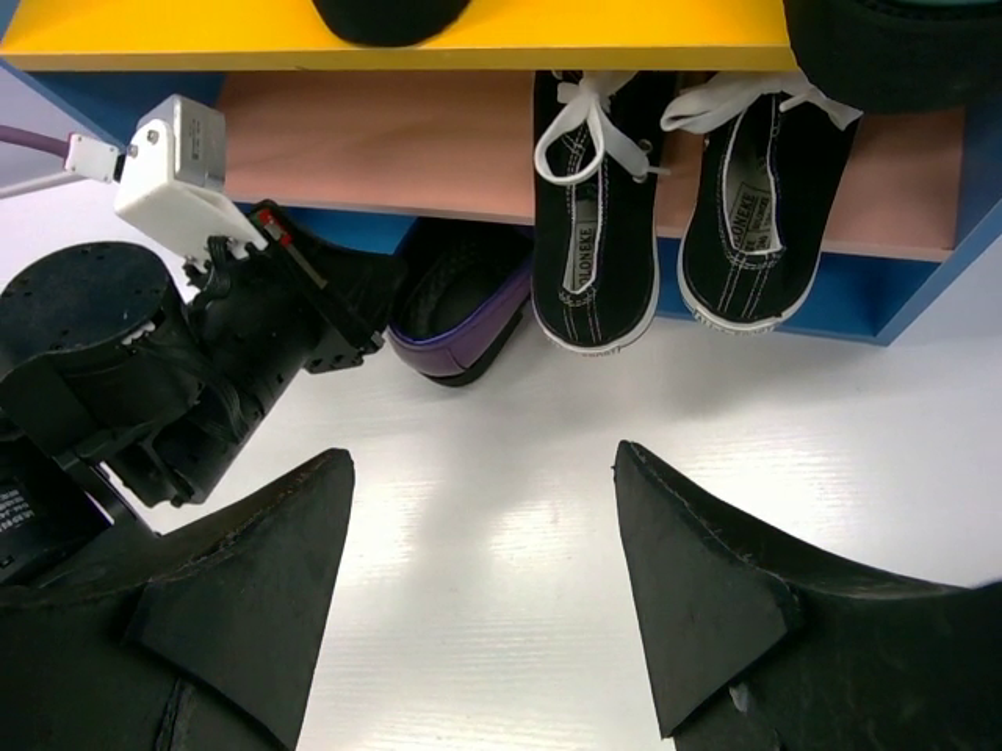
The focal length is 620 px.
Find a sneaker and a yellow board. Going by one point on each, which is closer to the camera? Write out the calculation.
Sneaker: at (597, 280), depth ~ 26.8 cm
Yellow board: at (54, 35), depth ~ 31.5 cm
Depths: 26.8 < 31.5
Answer: sneaker
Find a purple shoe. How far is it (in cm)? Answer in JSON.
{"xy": [464, 293], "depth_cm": 43.9}
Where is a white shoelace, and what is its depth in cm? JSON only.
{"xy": [714, 102], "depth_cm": 25.4}
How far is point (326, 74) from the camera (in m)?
0.443
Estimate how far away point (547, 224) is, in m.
0.304
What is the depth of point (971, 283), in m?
0.424
